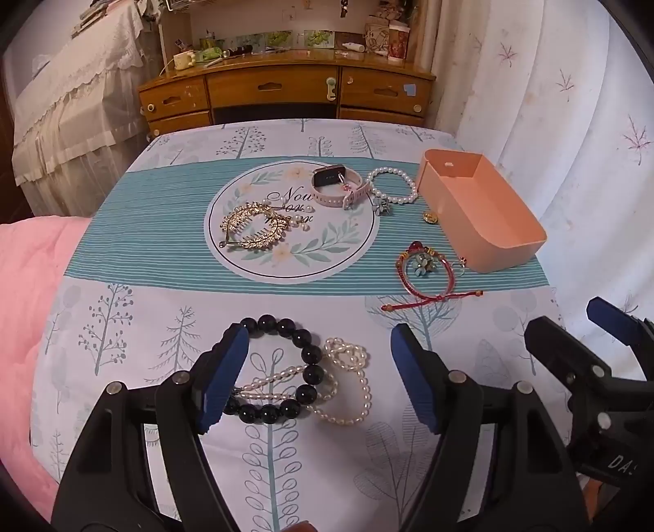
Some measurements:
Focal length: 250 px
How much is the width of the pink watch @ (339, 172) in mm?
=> 71 mm
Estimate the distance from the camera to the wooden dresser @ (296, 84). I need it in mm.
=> 742 mm
